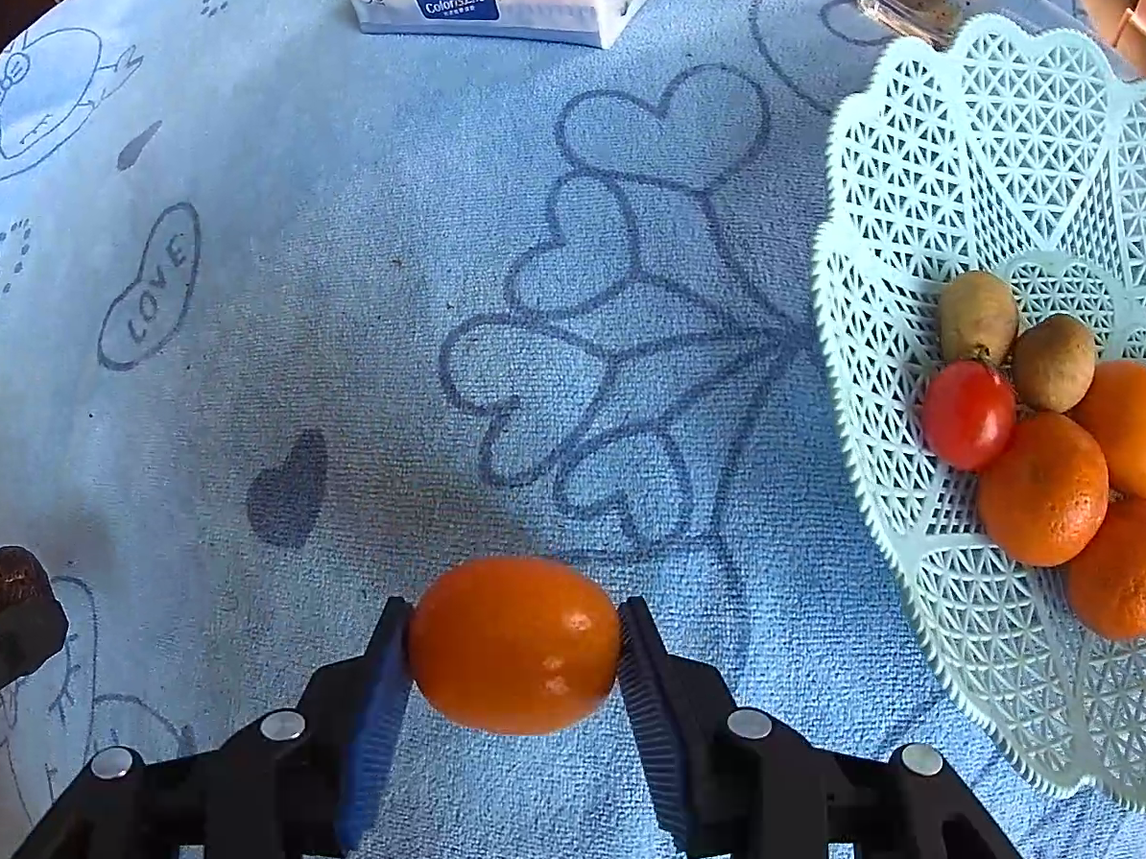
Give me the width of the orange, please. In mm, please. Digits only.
39

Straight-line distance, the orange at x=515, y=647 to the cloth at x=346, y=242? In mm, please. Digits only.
156

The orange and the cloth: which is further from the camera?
cloth

